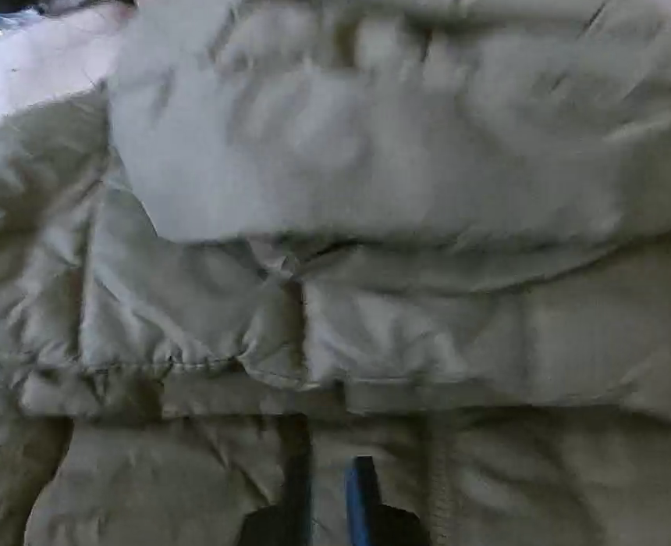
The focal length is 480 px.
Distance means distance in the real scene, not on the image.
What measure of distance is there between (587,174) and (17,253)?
19.5cm

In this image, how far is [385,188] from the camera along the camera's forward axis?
0.123 meters

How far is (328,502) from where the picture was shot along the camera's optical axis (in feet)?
0.469

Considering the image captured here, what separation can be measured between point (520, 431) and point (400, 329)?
7.1cm

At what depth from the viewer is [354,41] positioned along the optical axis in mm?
133

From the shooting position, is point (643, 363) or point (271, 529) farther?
point (643, 363)

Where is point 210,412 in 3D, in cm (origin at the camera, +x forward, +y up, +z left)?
(15.1, -4.6, 4.2)

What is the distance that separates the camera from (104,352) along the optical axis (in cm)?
13.4

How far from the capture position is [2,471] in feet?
0.453

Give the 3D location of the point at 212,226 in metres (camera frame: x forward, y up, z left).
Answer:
(0.134, 0.014, 0.035)

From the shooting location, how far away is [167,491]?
0.139m

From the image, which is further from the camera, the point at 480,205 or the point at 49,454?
the point at 49,454

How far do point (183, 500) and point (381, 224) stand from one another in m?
0.107

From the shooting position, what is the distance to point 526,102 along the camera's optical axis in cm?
12.5

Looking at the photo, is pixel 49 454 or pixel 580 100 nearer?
pixel 580 100

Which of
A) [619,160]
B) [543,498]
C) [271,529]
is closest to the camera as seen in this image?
[271,529]

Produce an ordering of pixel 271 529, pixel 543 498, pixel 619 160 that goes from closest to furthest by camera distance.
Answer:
1. pixel 271 529
2. pixel 619 160
3. pixel 543 498

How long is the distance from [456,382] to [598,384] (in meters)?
0.050

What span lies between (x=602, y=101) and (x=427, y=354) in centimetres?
9.5

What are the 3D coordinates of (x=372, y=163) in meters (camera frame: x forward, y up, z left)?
(0.124, 0.029, -0.010)

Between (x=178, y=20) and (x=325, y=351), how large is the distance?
0.128 metres

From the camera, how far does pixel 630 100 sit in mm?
123

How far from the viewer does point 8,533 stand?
0.125 meters
